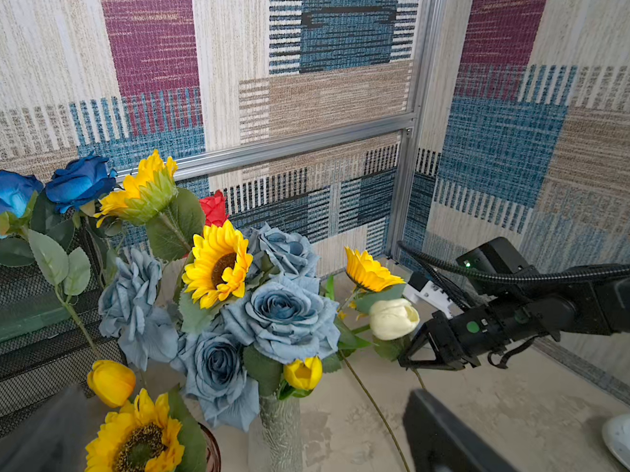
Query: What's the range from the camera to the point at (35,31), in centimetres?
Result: 34.9
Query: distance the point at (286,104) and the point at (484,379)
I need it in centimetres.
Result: 62.8
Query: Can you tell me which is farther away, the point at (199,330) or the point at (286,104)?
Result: point at (286,104)
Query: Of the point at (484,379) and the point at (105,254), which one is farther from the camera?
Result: point at (484,379)
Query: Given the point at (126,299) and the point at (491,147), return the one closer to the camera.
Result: point at (126,299)
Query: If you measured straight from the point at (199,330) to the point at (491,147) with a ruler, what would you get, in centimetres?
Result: 74.8
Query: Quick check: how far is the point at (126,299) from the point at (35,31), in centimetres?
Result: 38.0
